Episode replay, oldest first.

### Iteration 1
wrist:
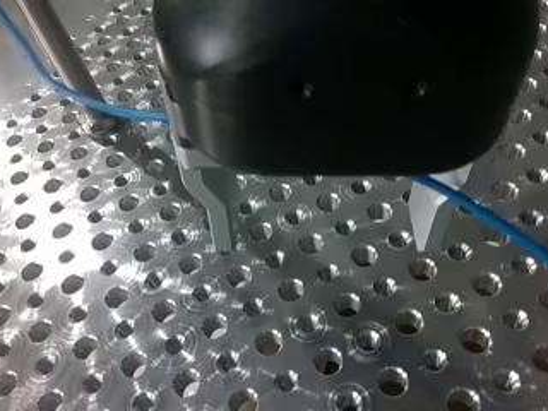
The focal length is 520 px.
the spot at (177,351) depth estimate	17 cm

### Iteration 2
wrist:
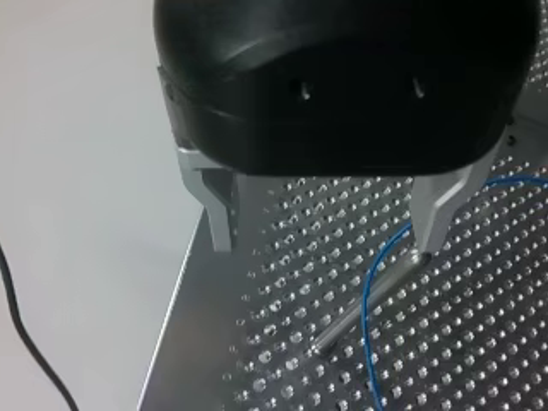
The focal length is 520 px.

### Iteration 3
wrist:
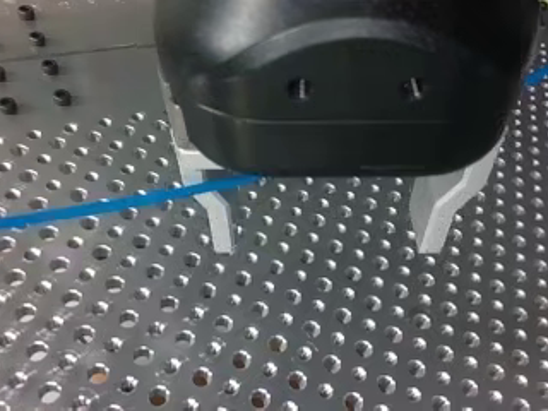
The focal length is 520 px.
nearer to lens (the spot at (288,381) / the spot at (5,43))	The spot at (288,381)
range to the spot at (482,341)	28 cm

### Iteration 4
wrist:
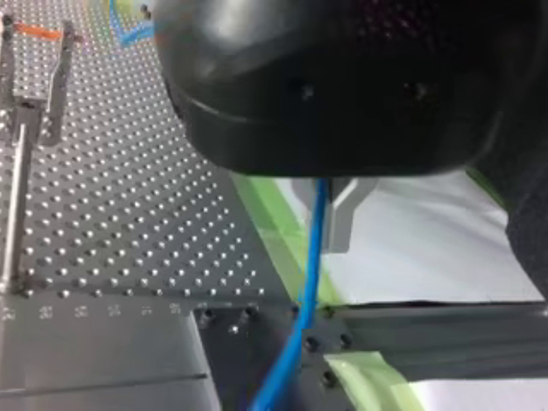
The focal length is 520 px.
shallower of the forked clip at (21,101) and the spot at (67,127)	The forked clip at (21,101)
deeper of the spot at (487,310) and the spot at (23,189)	The spot at (487,310)
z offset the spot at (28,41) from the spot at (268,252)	17 cm
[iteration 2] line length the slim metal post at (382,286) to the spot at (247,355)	13 cm
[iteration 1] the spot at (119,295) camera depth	19 cm
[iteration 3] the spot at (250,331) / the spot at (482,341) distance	13 cm
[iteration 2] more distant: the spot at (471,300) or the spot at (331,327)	The spot at (471,300)
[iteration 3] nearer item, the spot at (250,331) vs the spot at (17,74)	The spot at (250,331)
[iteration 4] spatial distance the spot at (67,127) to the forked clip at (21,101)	24 cm
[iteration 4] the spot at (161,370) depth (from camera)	31 cm
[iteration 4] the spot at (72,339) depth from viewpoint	31 cm
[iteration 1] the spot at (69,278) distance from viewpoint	20 cm
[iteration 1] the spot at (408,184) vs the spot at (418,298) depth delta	3 cm
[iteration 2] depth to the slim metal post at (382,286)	28 cm
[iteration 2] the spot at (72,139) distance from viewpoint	43 cm
